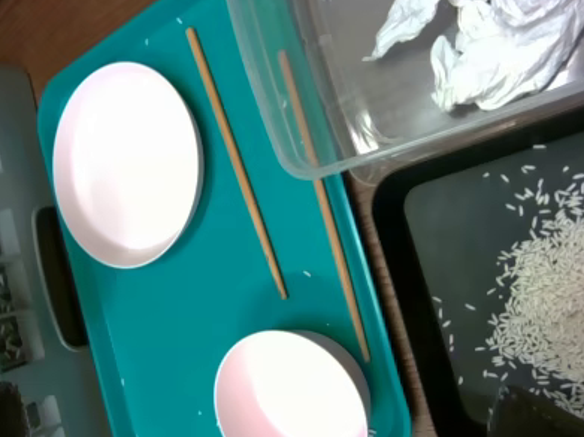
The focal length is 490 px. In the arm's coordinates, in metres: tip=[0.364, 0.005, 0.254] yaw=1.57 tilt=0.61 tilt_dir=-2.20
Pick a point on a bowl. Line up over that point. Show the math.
Bowl: pixel (292, 393)
Spot straight below the gripper: (452, 257)
Error right in the image ≈ -0.111 m
Error up in the image ≈ -0.114 m
Image right, in the arm's axes = (cos(yaw), sin(yaw)) = (cos(1.57), sin(1.57)) = (0.001, 1.000)
Image up, in the arm's axes = (-sin(yaw), cos(yaw)) = (-1.000, 0.001)
Move = error right × image right + error up × image up = -0.111 × (0.001, 1.000) + (-0.114) × (-1.000, 0.001) = (0.114, -0.111) m
New position = tip + move = (0.364, 0.005) + (0.114, -0.111) = (0.478, -0.106) m
Length of the move = √(0.114² + (-0.111)²) = 0.159 m
Already lined up (within 0.02 m)? 0.159 ≥ 0.02, so no
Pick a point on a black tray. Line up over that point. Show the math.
Black tray: pixel (447, 225)
Spot straight below the gripper: (452, 257)
Error right in the image ≈ -0.004 m
Error up in the image ≈ 0.021 m
Image right, in the arm's axes = (cos(yaw), sin(yaw)) = (cos(1.57), sin(1.57)) = (0.001, 1.000)
Image up, in the arm's axes = (-sin(yaw), cos(yaw)) = (-1.000, 0.001)
Move = error right × image right + error up × image up = -0.004 × (0.001, 1.000) + 0.021 × (-1.000, 0.001) = (-0.021, -0.004) m
New position = tip + move = (0.364, 0.005) + (-0.021, -0.004) = (0.343, 0.001) m
Length of the move = √((-0.021)² + (-0.004)²) = 0.021 m
Already lined up (within 0.02 m)? 0.021 ≥ 0.02, so no
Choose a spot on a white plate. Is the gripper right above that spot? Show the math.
White plate: pixel (129, 158)
Spot straight below the gripper: (452, 257)
Error right in the image ≈ -0.287 m
Error up in the image ≈ 0.073 m
Image right, in the arm's axes = (cos(yaw), sin(yaw)) = (cos(1.57), sin(1.57)) = (0.001, 1.000)
Image up, in the arm's axes = (-sin(yaw), cos(yaw)) = (-1.000, 0.001)
Move = error right × image right + error up × image up = -0.287 × (0.001, 1.000) + 0.073 × (-1.000, 0.001) = (-0.073, -0.287) m
New position = tip + move = (0.364, 0.005) + (-0.073, -0.287) = (0.291, -0.282) m
Length of the move = √((-0.073)² + (-0.287)²) = 0.296 m
Lined up (within 0.02 m)? 0.296 ≥ 0.02, so no
